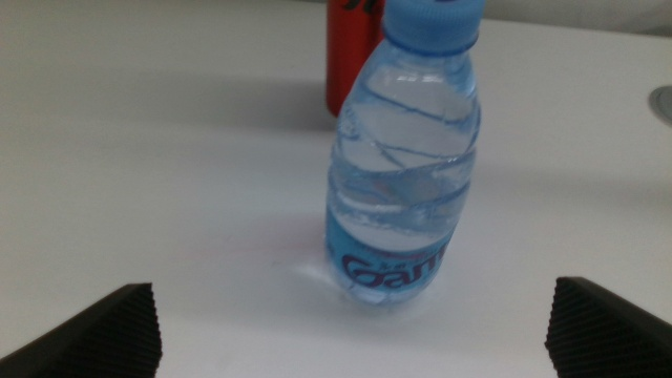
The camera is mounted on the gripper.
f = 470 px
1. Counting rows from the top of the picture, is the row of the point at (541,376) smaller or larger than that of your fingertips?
larger
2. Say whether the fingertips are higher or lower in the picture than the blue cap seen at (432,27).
lower
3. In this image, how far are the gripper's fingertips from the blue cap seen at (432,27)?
89 mm
